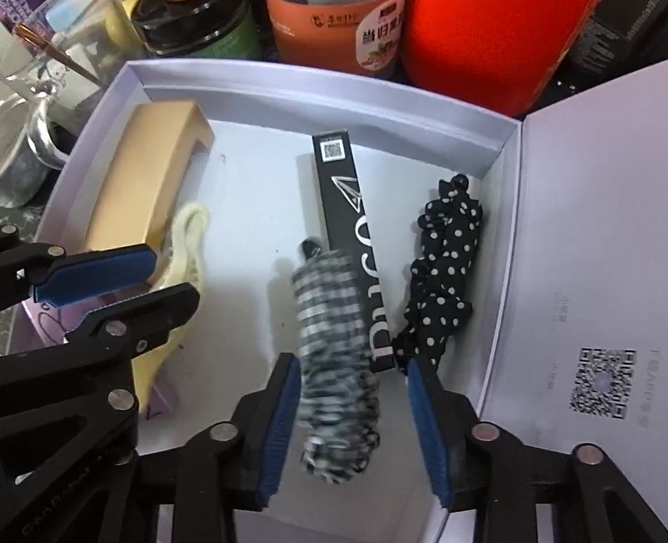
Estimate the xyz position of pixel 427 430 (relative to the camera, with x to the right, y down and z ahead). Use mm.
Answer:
(24, 42, 85)

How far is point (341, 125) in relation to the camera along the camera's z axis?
0.598 feet

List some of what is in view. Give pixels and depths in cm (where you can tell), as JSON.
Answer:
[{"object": "pale lilac box", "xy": [315, 87], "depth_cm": 16.0}, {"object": "gold case", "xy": [146, 180], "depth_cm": 15.8}, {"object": "checked scrunchie", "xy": [335, 366], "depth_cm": 14.3}, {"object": "black carton", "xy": [347, 221], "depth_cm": 16.1}, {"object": "glass mug", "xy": [65, 47]}, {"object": "open lid", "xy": [653, 279], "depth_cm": 6.8}]

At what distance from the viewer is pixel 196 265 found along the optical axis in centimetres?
17.5

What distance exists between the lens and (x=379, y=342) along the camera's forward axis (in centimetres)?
14.7

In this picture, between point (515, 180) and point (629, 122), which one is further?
point (515, 180)

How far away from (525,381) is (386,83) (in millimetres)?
135

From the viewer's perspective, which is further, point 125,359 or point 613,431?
point 125,359

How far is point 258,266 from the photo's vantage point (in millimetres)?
185

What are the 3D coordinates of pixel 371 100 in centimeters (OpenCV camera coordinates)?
(1.7, -8.3, 15.9)

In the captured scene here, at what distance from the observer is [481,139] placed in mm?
158

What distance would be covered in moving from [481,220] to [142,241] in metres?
0.16

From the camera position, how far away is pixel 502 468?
0.200 ft

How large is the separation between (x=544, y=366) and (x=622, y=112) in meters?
0.09

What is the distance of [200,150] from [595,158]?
20.2cm

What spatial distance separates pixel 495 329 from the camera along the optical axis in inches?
4.68

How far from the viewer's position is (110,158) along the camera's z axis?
0.18 m
